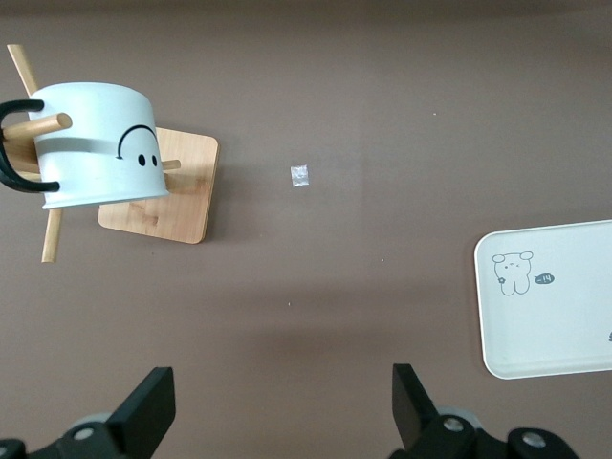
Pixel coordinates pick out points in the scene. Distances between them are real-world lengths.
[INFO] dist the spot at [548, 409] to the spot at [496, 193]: 13.2 inches
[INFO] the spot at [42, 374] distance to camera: 22.7 inches
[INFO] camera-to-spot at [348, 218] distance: 21.7 inches
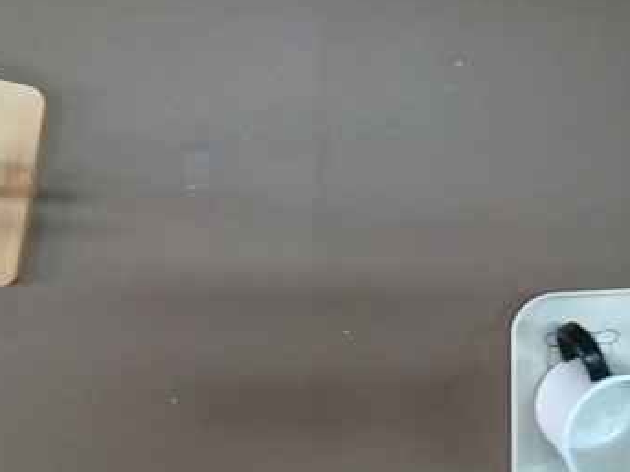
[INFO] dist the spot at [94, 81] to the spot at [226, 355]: 9.5 inches
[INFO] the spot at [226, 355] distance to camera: 22.8 inches
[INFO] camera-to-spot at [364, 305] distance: 22.8 inches
